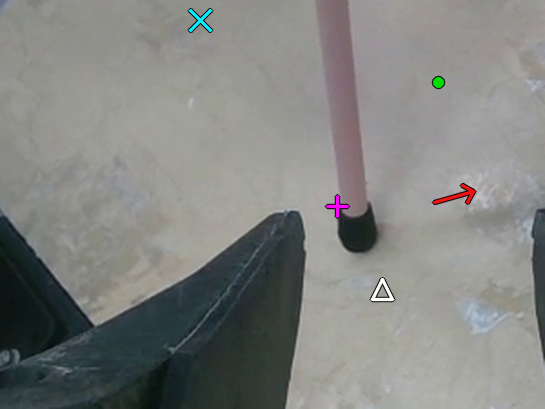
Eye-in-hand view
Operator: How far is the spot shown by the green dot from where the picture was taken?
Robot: 42.2 cm
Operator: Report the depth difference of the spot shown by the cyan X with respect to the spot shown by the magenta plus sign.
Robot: 13.1 cm
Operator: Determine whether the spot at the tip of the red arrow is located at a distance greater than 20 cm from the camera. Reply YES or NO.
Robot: YES
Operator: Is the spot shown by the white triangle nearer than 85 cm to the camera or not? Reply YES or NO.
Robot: YES
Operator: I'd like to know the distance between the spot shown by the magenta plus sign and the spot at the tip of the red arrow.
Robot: 8.1 cm
